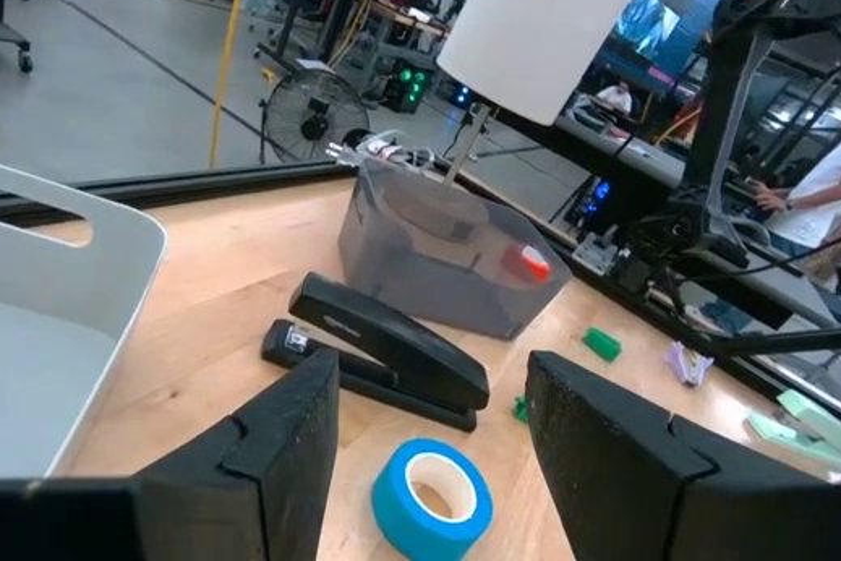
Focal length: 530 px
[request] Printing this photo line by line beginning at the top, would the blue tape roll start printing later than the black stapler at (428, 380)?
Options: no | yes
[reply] yes
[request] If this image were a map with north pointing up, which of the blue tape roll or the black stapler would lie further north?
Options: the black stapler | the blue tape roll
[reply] the black stapler
